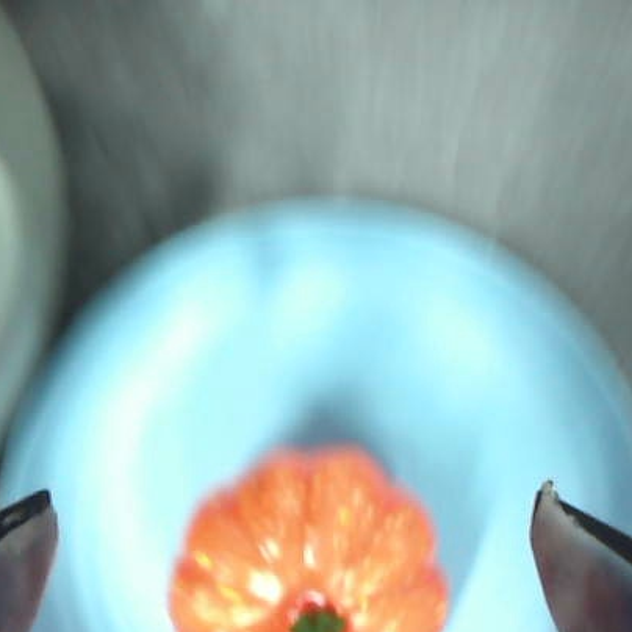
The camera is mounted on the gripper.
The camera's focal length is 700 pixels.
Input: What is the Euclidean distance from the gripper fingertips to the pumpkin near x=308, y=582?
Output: roughly 5.8 centimeters
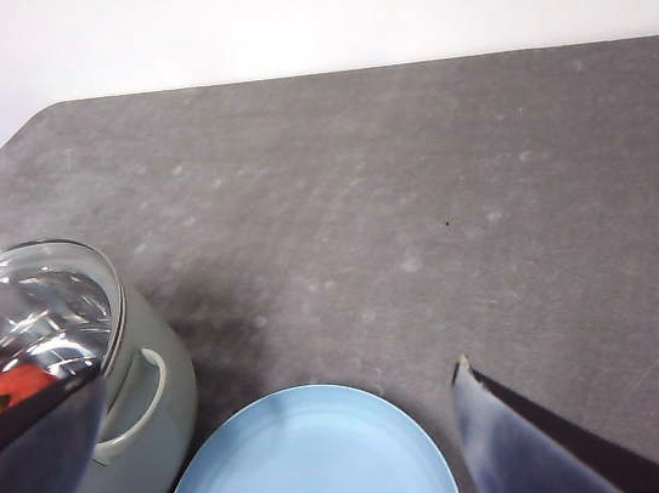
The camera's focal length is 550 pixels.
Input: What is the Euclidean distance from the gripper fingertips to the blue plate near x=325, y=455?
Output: roughly 28.9 centimeters
